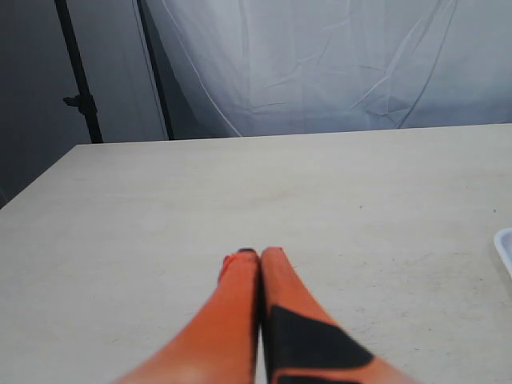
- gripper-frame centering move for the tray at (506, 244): Right: 25.7cm, down: 13.9cm.
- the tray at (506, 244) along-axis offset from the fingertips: 25.7cm.
